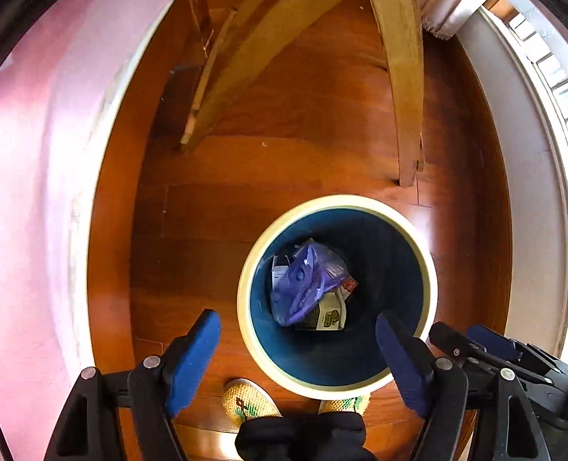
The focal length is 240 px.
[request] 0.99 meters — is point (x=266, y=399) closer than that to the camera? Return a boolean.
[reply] True
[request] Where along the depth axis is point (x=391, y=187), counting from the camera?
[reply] 0.528 meters.
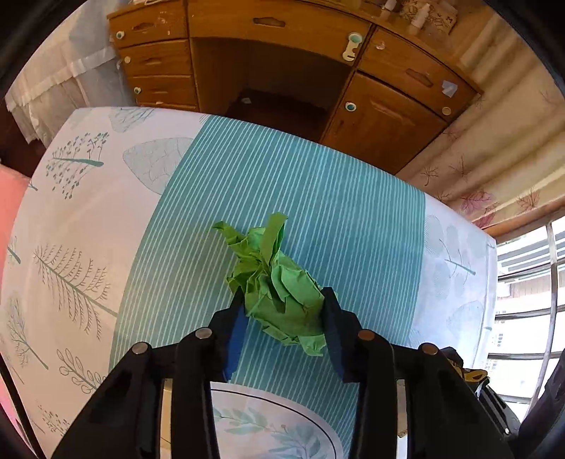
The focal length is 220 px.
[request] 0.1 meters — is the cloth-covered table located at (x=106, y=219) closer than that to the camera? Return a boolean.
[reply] False
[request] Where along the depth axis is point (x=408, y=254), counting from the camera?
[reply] 0.168 meters.
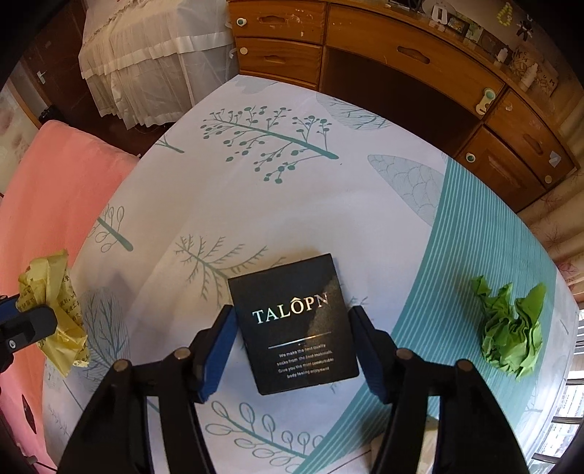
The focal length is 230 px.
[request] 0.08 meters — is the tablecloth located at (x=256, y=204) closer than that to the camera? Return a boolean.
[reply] False
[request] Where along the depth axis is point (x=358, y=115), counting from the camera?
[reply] 0.174 meters.
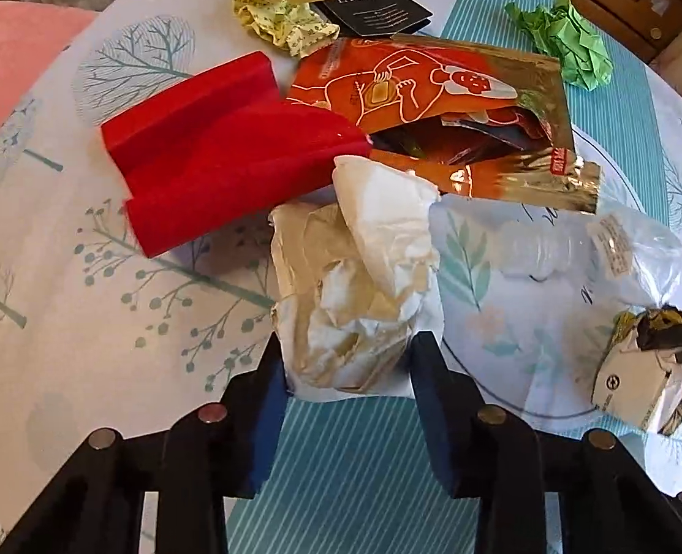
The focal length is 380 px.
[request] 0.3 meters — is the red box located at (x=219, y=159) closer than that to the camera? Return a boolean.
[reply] True
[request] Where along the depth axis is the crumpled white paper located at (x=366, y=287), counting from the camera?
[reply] 0.107 meters.
